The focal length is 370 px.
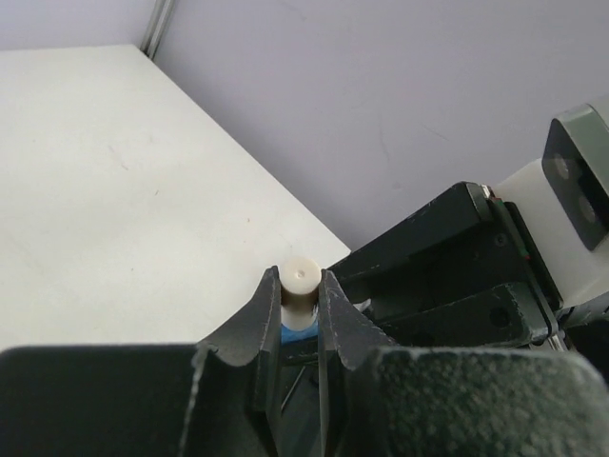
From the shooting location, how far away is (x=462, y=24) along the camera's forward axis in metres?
0.641

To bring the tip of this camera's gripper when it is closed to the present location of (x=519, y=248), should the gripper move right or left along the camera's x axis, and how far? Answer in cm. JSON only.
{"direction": "right", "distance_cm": 8.9}

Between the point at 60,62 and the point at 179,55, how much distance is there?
269 mm

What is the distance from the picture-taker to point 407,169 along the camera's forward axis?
78.8 cm

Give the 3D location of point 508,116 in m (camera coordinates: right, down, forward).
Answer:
(0.368, -0.214, 0.674)

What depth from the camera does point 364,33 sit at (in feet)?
2.316

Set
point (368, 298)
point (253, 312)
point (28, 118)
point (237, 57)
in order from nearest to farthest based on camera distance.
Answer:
point (253, 312) → point (368, 298) → point (28, 118) → point (237, 57)

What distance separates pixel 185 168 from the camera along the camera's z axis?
71.2cm

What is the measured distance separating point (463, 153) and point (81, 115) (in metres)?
0.707

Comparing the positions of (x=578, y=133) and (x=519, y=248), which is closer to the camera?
(x=578, y=133)

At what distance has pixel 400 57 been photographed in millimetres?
701

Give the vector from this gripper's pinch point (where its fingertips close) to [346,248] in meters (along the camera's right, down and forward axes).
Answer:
(0.095, 0.017, 0.718)

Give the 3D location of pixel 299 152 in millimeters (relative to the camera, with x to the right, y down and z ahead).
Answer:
(-17, -189, 867)

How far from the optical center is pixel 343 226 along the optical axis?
0.906 m

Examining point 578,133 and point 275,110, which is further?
point 275,110

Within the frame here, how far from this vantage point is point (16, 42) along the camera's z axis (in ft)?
2.090

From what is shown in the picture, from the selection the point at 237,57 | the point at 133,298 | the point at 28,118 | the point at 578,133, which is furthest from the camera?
the point at 237,57

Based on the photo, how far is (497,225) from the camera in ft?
0.525

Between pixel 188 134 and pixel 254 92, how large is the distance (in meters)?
0.183

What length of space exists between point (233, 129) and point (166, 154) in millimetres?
245

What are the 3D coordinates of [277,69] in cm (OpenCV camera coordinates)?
(-6.3, -35.6, 80.2)

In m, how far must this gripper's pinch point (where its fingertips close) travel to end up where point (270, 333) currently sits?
0.064

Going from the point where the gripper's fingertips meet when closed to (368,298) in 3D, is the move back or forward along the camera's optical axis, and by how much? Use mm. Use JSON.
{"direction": "forward", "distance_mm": 65}

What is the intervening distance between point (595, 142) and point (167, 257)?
1.811 feet

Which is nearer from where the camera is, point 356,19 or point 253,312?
point 253,312

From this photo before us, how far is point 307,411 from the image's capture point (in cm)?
55.7

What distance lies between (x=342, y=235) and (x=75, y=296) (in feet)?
1.954
